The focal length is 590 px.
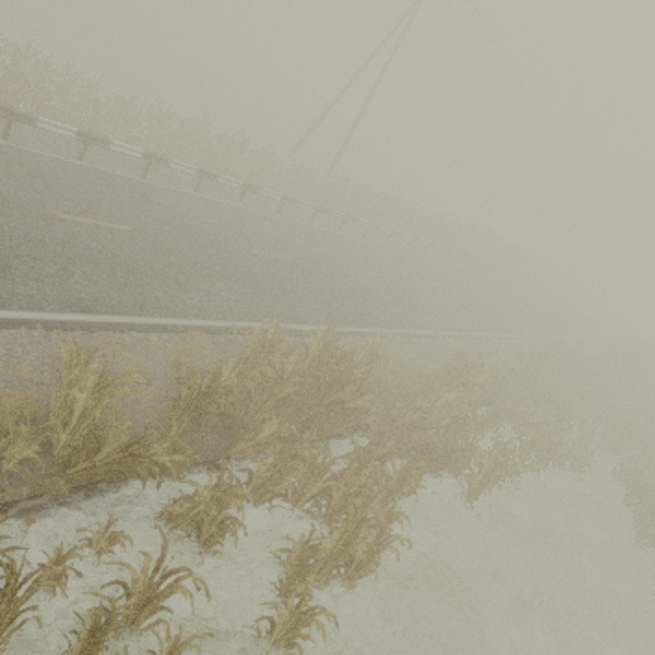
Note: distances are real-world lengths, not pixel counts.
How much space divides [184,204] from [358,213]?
42.0ft

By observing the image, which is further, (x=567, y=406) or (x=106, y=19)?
(x=106, y=19)

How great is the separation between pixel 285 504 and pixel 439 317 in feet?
49.8

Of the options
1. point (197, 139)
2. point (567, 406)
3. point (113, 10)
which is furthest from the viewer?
point (113, 10)

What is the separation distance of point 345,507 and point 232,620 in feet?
8.92

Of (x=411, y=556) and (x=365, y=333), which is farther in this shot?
(x=365, y=333)

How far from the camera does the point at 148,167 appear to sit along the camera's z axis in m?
20.0

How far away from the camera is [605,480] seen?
67.5 ft

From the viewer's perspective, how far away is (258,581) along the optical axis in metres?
9.54

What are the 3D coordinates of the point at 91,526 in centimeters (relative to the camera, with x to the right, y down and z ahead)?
(-334, 290, 875)

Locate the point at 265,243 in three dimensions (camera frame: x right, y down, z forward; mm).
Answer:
(-1913, -2669, 20289)

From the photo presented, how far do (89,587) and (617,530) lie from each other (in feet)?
52.7

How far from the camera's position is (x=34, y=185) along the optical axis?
15.0m

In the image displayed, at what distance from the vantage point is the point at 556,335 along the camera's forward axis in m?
35.0

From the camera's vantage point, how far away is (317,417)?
1263cm

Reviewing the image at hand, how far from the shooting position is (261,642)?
8014 millimetres

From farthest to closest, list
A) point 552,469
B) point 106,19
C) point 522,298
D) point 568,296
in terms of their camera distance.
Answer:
1. point 568,296
2. point 106,19
3. point 522,298
4. point 552,469

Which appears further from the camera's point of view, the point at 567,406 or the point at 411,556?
the point at 567,406

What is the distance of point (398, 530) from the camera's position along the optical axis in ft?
41.1

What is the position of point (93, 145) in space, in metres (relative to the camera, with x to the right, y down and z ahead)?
(-7.13, -5.54, 20.16)
